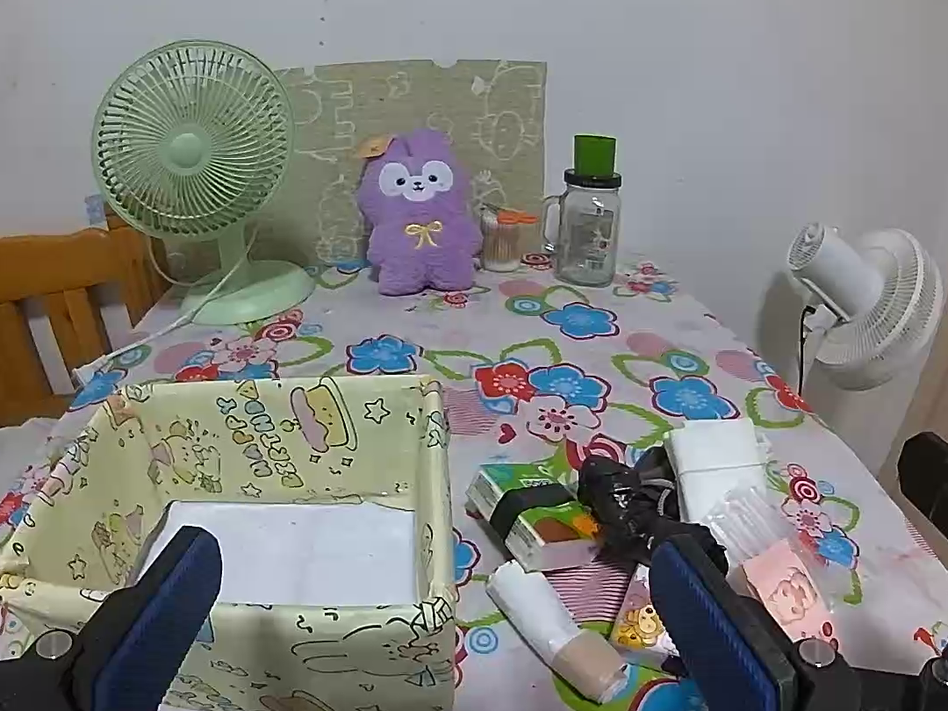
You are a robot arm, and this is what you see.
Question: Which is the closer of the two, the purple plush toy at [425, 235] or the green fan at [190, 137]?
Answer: green fan

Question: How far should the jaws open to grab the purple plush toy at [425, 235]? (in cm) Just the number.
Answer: 12.0

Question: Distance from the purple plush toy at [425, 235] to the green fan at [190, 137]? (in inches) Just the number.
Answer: 11.4

